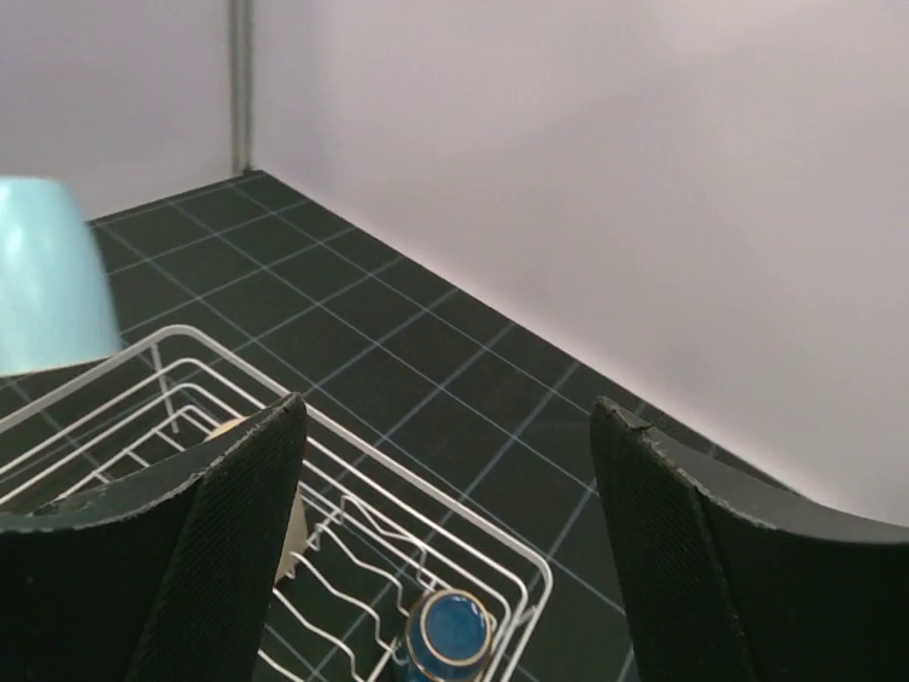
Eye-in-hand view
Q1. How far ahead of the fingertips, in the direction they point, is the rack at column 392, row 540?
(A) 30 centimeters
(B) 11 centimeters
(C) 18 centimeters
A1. B

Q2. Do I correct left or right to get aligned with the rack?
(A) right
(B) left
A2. B

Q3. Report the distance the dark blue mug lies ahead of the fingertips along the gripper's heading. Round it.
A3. 1 centimeter

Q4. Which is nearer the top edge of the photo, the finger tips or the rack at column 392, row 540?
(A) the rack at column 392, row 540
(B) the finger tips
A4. B

